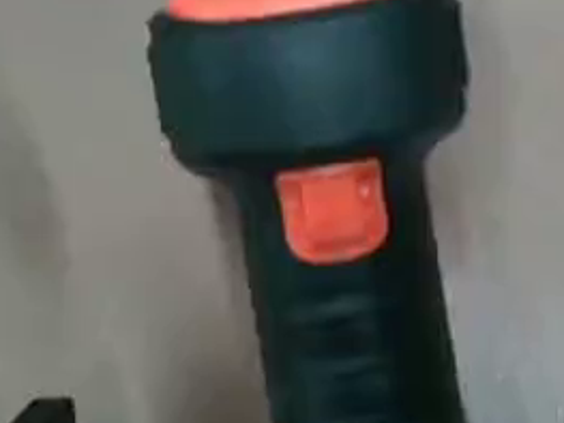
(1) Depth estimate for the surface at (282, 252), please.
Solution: 5.0 inches
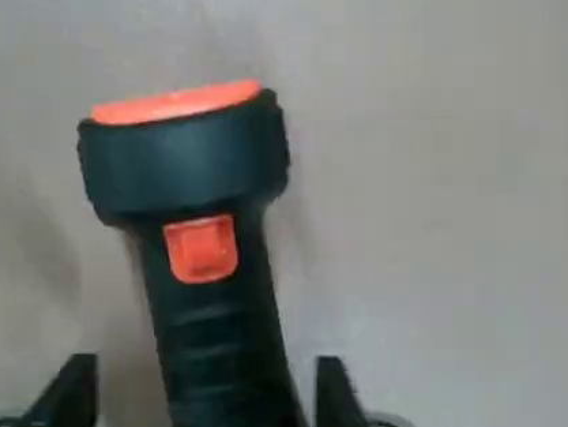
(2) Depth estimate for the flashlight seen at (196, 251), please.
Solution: 4.5 inches
